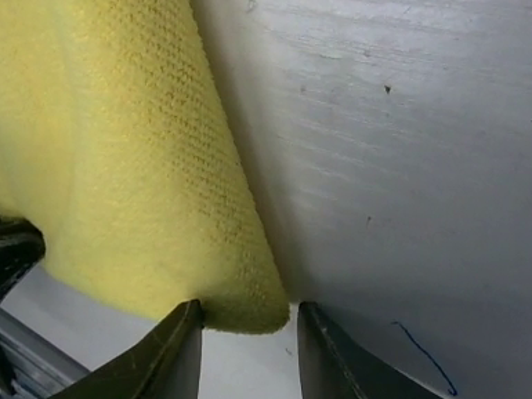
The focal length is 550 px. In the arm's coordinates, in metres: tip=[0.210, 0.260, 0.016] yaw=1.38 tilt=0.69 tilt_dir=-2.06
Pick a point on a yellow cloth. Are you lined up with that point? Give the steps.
Yellow cloth: pixel (39, 26)
Spot straight below the gripper: (249, 314)
Error right in the image ≈ -0.060 m
Error up in the image ≈ 0.067 m
Image right, in the arm's axes = (cos(yaw), sin(yaw)) = (cos(1.38), sin(1.38)) = (0.190, 0.982)
Image up, in the arm's axes = (-sin(yaw), cos(yaw)) = (-0.982, 0.190)
Move = error right * image right + error up * image up = -0.060 * (0.190, 0.982) + 0.067 * (-0.982, 0.190) = (-0.077, -0.046) m
New position = tip + move = (0.210, 0.260) + (-0.077, -0.046) = (0.133, 0.214) m
Distance to move = sqrt((-0.077)^2 + (-0.046)^2) = 0.090 m
Lined up (within 0.02 m)? 0.090 >= 0.02, so no
